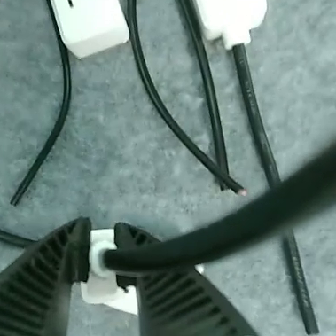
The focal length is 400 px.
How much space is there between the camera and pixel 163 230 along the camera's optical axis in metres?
0.184

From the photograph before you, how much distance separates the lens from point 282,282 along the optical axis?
179mm

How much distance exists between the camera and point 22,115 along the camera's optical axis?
0.195 m

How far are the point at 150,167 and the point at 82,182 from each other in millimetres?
34

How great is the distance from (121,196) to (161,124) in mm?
39

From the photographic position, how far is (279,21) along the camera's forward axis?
18.7 cm

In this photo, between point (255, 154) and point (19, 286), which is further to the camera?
point (255, 154)

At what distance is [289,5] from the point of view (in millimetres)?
188

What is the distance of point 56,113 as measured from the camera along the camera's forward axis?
193mm

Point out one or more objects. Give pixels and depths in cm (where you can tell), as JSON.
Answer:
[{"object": "thick black cable", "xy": [300, 188]}, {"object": "small white connector", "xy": [107, 285], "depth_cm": 12.3}]

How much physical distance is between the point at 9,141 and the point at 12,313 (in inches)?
4.99

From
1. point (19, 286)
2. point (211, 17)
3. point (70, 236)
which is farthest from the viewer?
point (211, 17)

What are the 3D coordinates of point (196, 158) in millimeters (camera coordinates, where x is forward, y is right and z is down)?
(183, 13, -4)

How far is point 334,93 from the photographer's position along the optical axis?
0.182 m

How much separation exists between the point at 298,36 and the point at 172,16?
58 millimetres

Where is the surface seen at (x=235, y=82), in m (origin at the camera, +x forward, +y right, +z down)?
(0.186, 0.031, -0.040)

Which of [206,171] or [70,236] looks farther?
[206,171]

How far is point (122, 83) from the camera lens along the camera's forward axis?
0.191 metres
